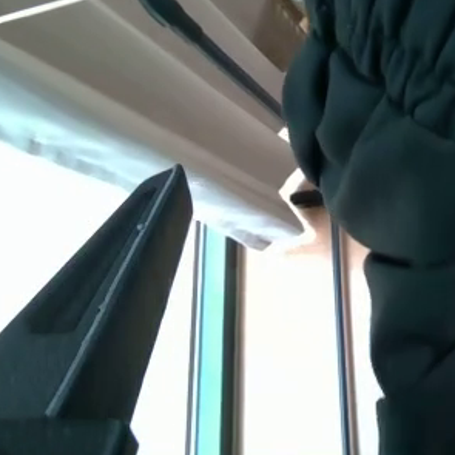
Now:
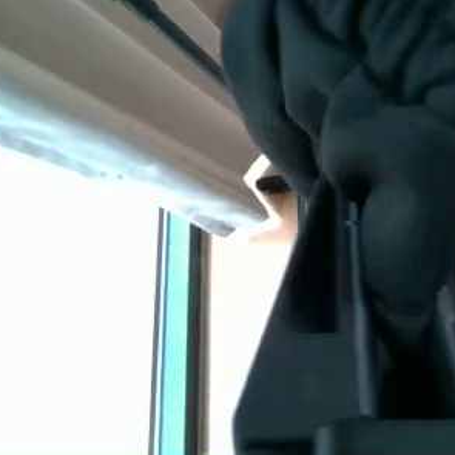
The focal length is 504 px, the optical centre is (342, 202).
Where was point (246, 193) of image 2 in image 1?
[282, 207]
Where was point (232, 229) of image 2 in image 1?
[268, 242]
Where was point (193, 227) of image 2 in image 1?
[229, 240]
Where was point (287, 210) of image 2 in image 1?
[321, 223]
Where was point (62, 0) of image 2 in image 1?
[114, 26]
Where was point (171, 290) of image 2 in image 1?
[209, 302]
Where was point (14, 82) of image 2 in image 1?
[71, 104]
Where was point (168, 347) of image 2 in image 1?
[205, 359]
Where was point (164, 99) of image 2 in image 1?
[206, 117]
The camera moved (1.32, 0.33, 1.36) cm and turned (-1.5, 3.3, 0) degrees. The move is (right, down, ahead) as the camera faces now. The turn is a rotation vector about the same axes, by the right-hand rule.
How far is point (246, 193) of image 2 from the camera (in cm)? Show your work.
In image 1: (282, 207)
Lens distortion: small
Corrected for the turn = (282, 207) rotated by (1.5, -3.3, 0) degrees = (252, 194)
Shift in x = 252 - 246 = 6 px, too small to triangulate
Estimated depth ≈ 117.3 cm
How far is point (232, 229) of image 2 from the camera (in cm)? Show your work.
In image 1: (268, 242)
Lens distortion: small
Corrected for the turn = (268, 242) rotated by (1.5, -3.3, 0) degrees = (238, 229)
Shift in x = 238 - 232 = 6 px, too small to triangulate
Estimated depth ≈ 126.1 cm
